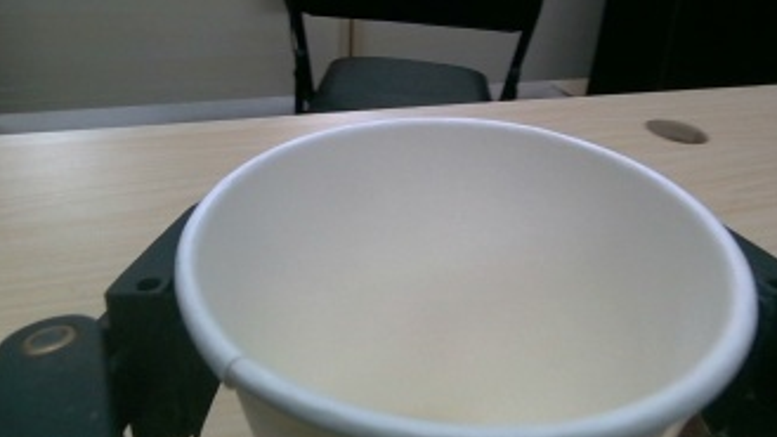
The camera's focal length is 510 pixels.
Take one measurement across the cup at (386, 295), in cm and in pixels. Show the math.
Actual size ≈ 7.2 cm
Edge pixels: (178, 295), (754, 295)
Size in the image = 754 - 178 = 576 px
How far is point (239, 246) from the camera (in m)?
0.09
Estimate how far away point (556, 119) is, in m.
0.44
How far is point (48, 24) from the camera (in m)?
1.24
